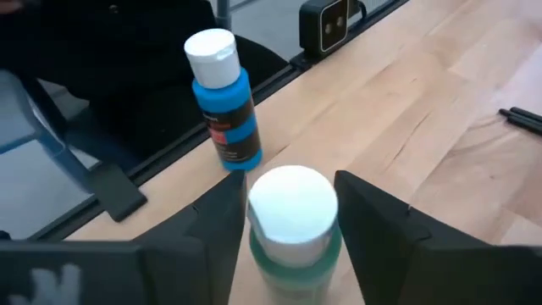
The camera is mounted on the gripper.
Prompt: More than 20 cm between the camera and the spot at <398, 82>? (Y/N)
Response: Y

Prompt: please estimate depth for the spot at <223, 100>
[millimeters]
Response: 155 mm

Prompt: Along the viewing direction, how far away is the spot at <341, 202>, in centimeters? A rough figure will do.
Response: 10 cm

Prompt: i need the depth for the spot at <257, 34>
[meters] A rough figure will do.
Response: 1.98 m

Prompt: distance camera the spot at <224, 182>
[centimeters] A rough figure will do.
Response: 10 cm

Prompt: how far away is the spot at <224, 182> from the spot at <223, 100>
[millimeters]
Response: 72 mm

